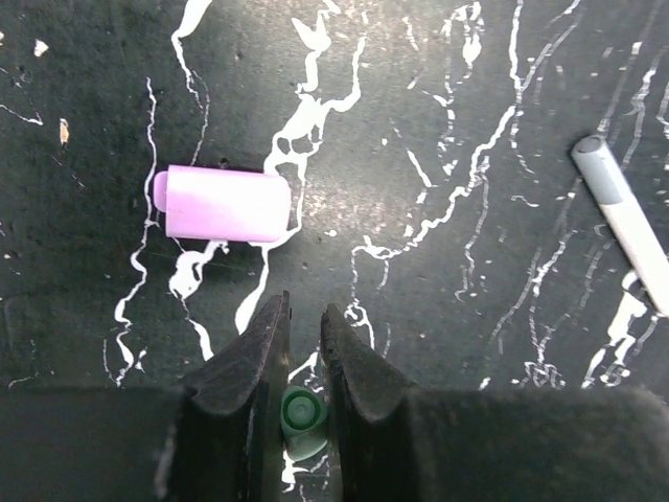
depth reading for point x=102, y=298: 6 inches
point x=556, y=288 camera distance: 9 inches
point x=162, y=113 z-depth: 6 inches
